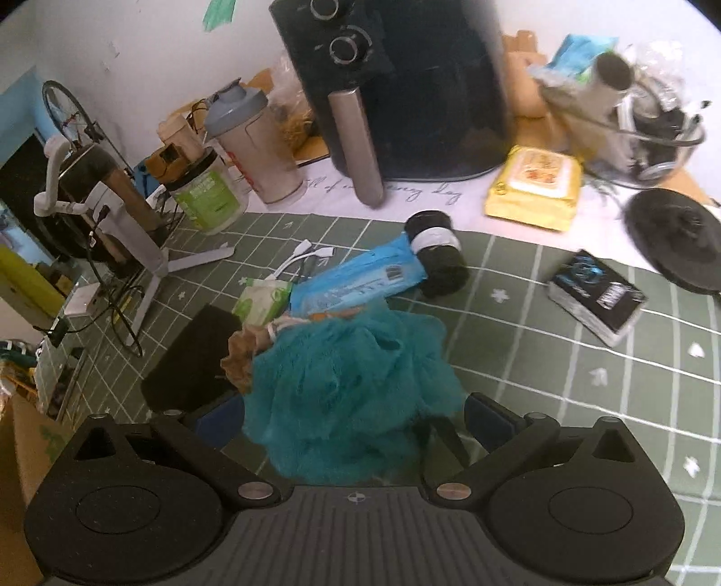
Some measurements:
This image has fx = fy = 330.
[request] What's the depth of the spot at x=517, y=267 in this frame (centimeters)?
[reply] about 27.8cm
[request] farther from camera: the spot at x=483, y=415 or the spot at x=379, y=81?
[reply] the spot at x=379, y=81
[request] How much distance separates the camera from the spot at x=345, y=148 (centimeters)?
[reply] about 32.2cm
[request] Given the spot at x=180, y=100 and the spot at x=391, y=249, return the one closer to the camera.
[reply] the spot at x=391, y=249
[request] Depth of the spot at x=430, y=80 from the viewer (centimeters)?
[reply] about 27.5cm
